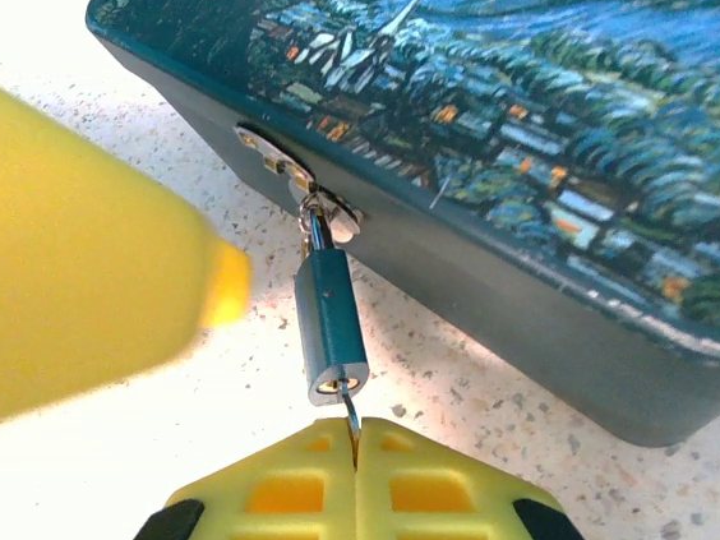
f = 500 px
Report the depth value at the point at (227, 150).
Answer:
14.9 centimeters
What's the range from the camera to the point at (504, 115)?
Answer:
7.1 centimeters
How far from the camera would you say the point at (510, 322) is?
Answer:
9.4 centimeters
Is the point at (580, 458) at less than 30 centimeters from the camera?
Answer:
Yes
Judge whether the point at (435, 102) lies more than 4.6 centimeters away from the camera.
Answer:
Yes
